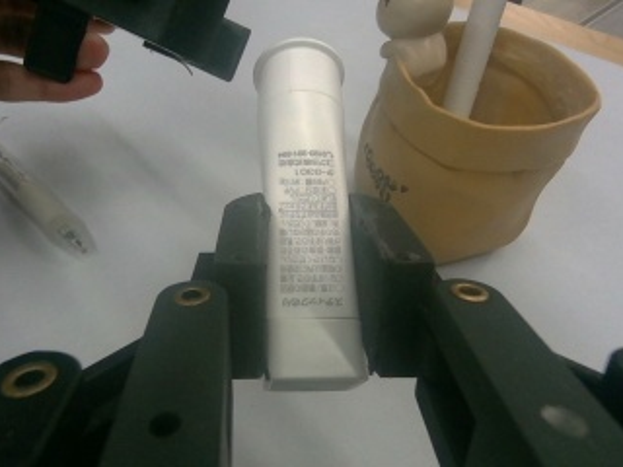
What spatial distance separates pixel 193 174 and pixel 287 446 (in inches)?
5.71

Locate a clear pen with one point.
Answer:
[18,183]

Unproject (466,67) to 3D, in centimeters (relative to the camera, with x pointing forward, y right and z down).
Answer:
(17.9, 6.3, -6.8)

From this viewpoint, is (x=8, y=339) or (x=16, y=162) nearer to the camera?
(x=8, y=339)

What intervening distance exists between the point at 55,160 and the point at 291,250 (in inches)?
8.02

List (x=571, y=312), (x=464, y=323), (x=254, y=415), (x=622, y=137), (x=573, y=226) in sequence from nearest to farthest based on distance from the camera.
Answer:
(x=464, y=323) < (x=254, y=415) < (x=571, y=312) < (x=573, y=226) < (x=622, y=137)

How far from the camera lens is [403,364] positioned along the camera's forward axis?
8.0 cm

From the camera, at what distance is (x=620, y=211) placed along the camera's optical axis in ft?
0.74

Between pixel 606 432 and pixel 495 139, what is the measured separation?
0.11 metres

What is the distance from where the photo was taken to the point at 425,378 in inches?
3.09

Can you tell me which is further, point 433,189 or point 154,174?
point 154,174

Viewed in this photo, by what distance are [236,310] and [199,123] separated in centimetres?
20.6

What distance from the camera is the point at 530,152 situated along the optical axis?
0.471 ft

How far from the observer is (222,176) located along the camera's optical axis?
0.23 meters

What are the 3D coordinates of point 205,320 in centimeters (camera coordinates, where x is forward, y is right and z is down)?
(6.3, -1.6, 1.3)

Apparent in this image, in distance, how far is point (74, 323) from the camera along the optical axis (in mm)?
163

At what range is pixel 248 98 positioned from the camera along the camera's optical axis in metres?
0.28

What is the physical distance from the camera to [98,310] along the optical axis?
168 millimetres
